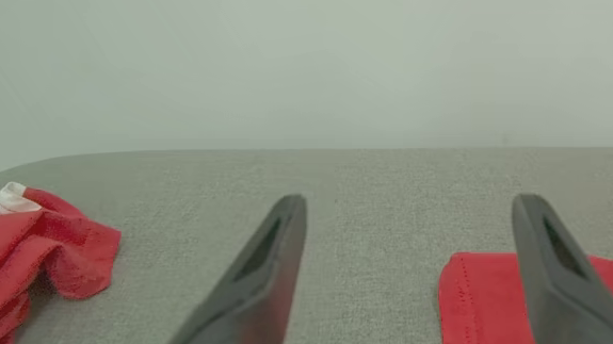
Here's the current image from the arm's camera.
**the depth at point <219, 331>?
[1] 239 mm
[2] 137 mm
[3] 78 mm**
3

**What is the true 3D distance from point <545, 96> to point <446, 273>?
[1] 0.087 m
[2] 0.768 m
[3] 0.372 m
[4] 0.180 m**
3

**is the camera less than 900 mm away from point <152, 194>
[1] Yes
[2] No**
1

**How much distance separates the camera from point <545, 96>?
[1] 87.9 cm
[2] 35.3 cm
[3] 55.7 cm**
3

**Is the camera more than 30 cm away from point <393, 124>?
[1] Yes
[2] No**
1

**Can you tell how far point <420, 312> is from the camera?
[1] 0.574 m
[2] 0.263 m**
2

